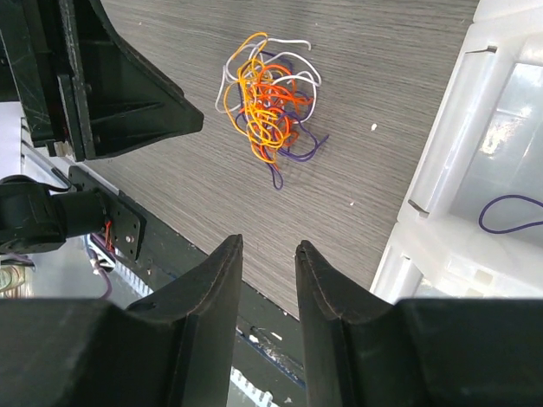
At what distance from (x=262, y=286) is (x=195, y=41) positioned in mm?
262

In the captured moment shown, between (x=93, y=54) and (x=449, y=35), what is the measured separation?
21.2cm

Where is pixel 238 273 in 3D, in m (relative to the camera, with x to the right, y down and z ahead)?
(-0.013, 0.027, 0.130)

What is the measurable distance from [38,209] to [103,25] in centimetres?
33.1

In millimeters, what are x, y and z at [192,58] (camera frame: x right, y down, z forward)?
(-83, -152, 356)

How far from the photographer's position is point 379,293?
0.750 ft

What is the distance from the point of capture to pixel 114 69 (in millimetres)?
178

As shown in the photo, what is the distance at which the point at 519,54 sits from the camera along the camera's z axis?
0.574ft

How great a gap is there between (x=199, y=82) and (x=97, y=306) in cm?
35.3

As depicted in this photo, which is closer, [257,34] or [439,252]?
[439,252]

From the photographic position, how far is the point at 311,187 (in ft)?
0.96

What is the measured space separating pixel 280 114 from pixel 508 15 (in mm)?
142

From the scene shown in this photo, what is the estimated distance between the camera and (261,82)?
249 mm

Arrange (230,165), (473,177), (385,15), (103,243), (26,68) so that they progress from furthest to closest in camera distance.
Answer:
(103,243) → (230,165) → (385,15) → (473,177) → (26,68)

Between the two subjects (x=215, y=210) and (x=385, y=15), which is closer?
(x=385, y=15)

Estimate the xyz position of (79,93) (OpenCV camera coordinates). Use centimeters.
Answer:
(-9.3, -5.4, 16.4)

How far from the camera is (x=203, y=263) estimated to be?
0.361ft

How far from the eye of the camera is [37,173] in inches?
25.10

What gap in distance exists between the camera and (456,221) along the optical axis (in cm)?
21.0

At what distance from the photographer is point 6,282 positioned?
2.412ft

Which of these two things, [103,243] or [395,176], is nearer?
[395,176]

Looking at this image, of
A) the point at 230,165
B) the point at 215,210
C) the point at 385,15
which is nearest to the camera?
the point at 385,15

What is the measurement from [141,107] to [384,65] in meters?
0.17
